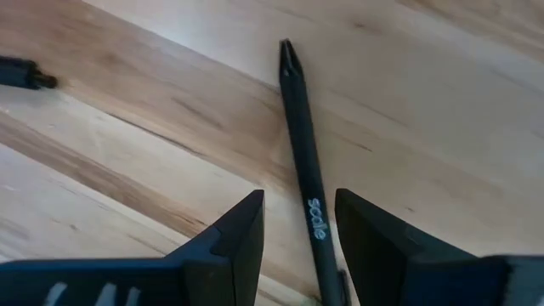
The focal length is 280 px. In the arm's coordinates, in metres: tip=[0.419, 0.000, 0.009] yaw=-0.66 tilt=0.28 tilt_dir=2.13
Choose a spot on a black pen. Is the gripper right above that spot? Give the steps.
Black pen: at (304, 184)
Where the gripper would land: (305, 195)
Offset right in the image: about -0.001 m
Offset up in the image: about 0.006 m
Image right, in the arm's axes = (cos(yaw), sin(yaw)) = (cos(-0.66), sin(-0.66)) = (0.790, -0.613)
Image up, in the arm's axes = (-sin(yaw), cos(yaw)) = (0.613, 0.790)
Move = offset right * image right + offset up * image up = -0.001 * (0.790, -0.613) + 0.006 * (0.613, 0.790) = (0.003, 0.005) m
New position = tip + move = (0.419, 0.000) + (0.003, 0.005) = (0.422, 0.005) m
Distance to move = sqrt(0.003^2 + 0.005^2) = 0.006 m
Lined up (within 0.02 m)? 0.006 < 0.02, so yes
